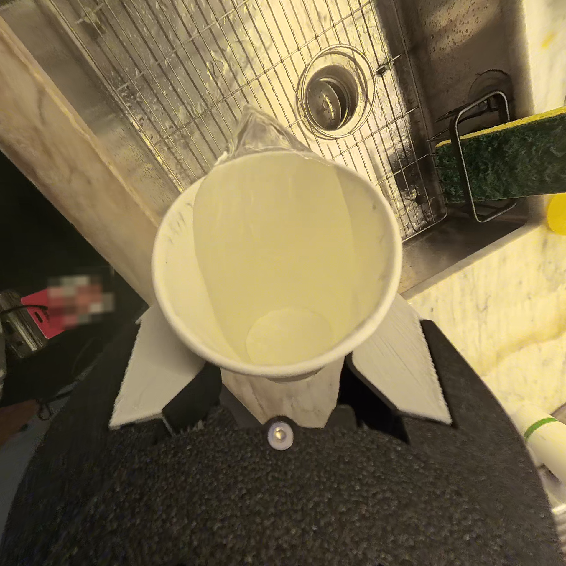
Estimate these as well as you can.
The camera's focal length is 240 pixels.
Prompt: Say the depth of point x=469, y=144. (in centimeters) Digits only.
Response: 31.1

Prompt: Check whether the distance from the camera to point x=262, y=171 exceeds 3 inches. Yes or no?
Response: yes

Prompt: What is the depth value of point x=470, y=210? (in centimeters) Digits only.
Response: 33.1

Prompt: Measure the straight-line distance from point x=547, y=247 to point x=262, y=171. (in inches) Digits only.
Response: 17.3

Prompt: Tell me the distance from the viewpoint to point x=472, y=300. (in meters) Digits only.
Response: 0.349

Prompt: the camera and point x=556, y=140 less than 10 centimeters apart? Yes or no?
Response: no

